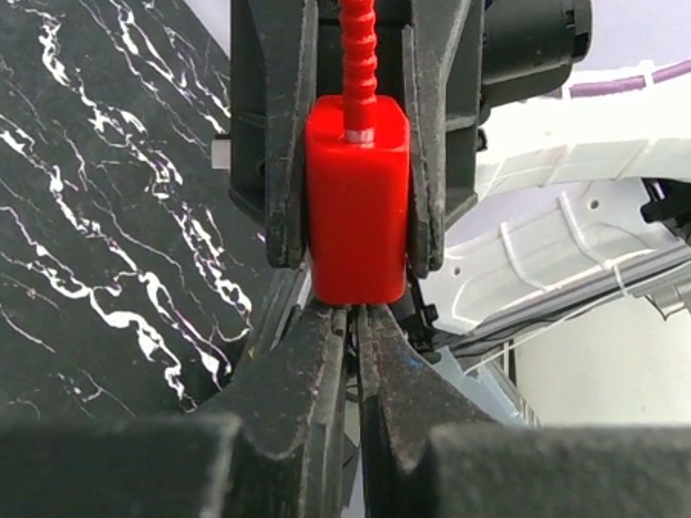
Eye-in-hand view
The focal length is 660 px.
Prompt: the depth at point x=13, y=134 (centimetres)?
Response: Approximately 44.8 cm

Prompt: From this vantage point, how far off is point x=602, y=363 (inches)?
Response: Approximately 117.8 in

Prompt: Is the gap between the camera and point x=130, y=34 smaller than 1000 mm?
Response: Yes

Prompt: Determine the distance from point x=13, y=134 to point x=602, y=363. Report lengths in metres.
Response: Approximately 2.954 m

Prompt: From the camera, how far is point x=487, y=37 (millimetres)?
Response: Approximately 252 mm

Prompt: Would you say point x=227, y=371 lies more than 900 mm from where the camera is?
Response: No

